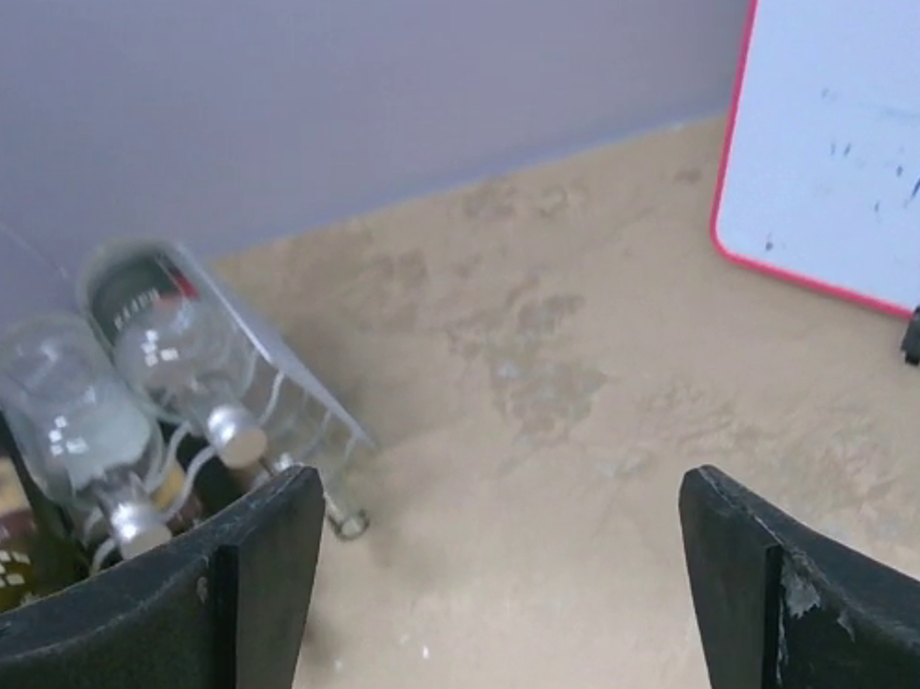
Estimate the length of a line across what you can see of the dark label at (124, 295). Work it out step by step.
Actual size ≈ 7.3 cm
Opposite edges: (91, 314), (177, 266)
Size in pixels = √((177 − 91)² + (314 − 266)²) = 98 px
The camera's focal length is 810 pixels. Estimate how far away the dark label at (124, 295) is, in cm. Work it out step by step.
Depth = focal length × actual size ÷ size in pixels = 810 × 7.3 ÷ 98 = 60.3 cm
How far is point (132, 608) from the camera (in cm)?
8.3
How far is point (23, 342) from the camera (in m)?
0.636
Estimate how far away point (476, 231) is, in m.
0.777
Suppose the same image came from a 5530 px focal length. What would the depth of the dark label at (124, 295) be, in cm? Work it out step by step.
Depth = focal length × actual size ÷ size in pixels = 5530 × 7.3 ÷ 98 = 411.9 cm
